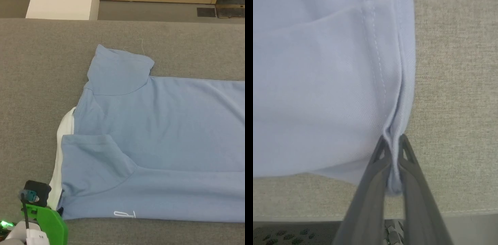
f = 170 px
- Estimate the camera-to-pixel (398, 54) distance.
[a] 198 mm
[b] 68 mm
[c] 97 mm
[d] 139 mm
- c
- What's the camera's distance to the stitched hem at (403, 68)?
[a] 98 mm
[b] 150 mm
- a
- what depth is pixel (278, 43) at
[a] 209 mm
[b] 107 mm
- b
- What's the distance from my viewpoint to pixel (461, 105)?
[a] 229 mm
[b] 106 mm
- b
